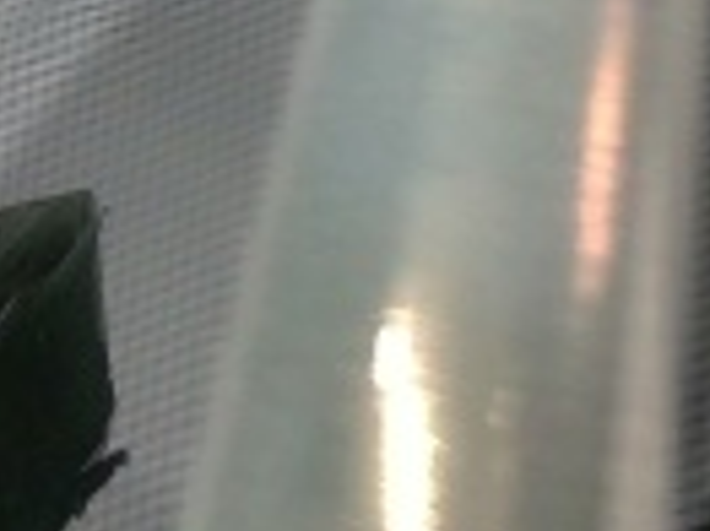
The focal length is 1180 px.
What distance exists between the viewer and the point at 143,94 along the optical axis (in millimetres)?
257

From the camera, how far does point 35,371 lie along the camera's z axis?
0.085m

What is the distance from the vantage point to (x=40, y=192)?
258mm

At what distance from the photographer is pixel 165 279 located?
0.246m

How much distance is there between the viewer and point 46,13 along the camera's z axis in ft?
0.851

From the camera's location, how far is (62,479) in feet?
0.295
